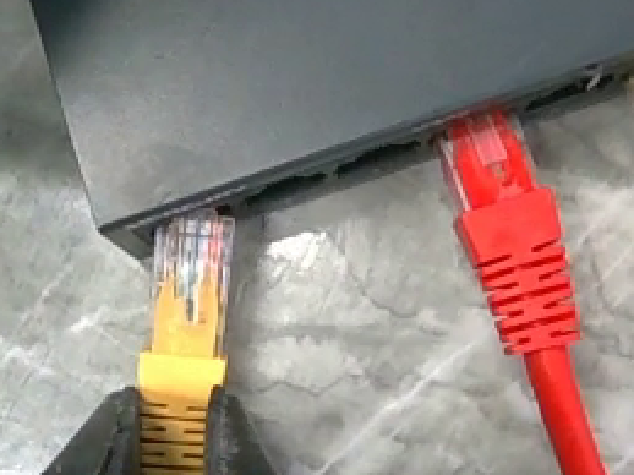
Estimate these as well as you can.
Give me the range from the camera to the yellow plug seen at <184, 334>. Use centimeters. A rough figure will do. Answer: About 14 cm
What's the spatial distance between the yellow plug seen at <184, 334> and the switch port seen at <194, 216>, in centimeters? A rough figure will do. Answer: About 2 cm
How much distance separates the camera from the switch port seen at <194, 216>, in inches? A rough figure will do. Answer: About 6 in
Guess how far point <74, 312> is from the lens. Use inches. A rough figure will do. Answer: About 6 in
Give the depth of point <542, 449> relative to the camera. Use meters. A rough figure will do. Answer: About 0.15 m
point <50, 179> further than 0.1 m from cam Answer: Yes
